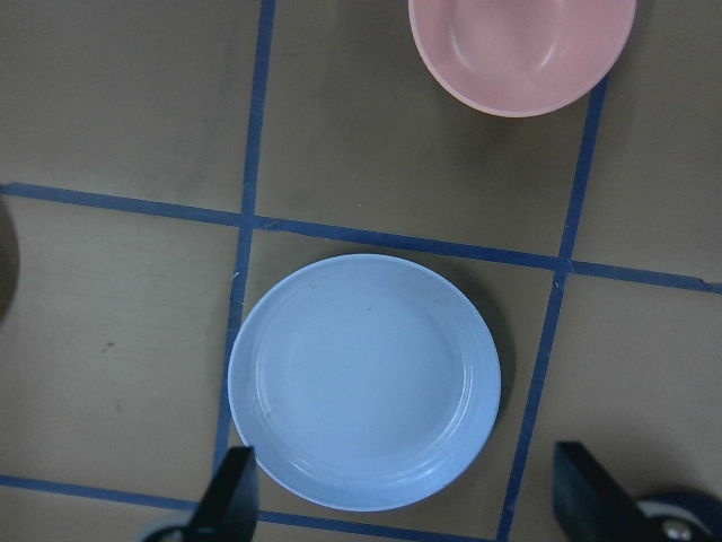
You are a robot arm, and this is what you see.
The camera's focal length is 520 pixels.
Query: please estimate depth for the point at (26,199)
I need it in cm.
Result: 38.6
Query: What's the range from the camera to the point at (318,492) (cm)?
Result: 40.9
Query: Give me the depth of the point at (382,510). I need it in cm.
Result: 42.9
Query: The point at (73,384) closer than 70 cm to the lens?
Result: Yes
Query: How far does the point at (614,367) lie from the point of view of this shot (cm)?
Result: 40.6
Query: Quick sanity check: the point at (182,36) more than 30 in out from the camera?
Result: No
